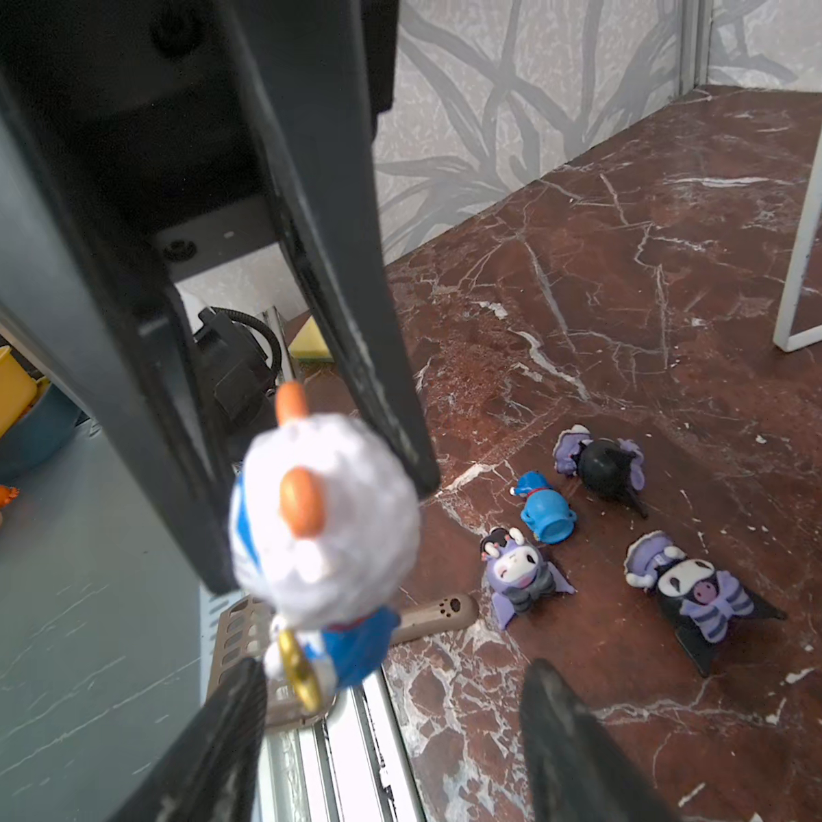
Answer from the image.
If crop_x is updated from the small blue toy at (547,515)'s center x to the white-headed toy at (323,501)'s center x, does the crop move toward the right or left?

left

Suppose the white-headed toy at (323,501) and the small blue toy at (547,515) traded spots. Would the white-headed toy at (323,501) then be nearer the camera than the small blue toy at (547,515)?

no

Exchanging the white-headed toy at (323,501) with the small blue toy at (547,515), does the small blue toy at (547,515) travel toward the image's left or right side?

left

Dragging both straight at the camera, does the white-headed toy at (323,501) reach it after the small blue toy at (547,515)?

no

